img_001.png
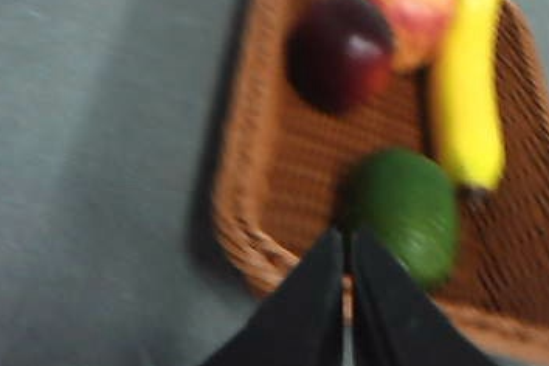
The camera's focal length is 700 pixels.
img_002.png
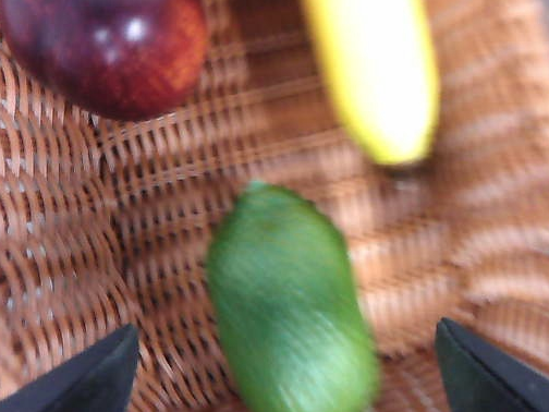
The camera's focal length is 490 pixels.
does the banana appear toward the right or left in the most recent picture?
Right.
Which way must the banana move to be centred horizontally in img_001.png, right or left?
Left.
